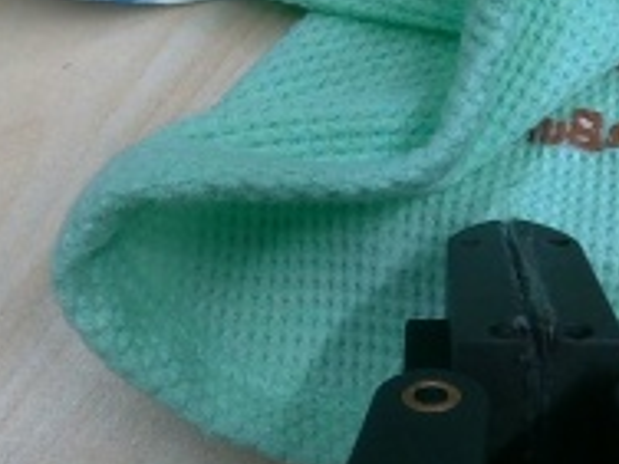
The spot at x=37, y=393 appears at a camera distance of 12 cm.
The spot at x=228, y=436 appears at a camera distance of 9 cm.
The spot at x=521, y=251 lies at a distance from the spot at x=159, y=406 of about 5 cm.
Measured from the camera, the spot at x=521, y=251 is 9 cm away.
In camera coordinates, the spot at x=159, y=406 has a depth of 10 cm.
